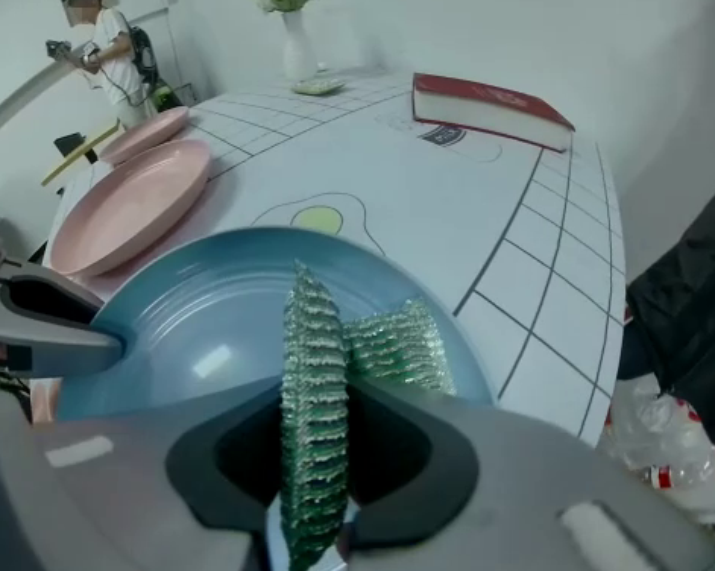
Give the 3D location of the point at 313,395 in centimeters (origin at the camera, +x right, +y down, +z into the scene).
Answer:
(-1.3, 3.6, 7.0)

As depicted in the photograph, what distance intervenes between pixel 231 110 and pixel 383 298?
1.869ft

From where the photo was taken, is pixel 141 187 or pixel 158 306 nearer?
pixel 158 306

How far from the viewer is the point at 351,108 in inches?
13.57

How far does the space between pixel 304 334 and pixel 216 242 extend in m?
0.109

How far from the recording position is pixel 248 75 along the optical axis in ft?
3.292

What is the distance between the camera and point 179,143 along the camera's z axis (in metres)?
0.234

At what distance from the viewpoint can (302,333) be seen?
0.253ft

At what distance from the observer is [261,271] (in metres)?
0.148

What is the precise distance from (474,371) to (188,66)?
2802 mm

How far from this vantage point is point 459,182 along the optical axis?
0.225 metres

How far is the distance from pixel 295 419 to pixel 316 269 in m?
0.096

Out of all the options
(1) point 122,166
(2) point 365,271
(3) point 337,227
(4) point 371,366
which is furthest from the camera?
(1) point 122,166

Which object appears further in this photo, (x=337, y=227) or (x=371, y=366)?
(x=337, y=227)

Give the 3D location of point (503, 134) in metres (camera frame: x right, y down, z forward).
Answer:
(0.239, -0.230, 0.296)

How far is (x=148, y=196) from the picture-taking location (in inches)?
8.36

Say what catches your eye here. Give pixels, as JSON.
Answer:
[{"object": "person", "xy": [102, 44]}]

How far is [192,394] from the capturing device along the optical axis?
11.1cm
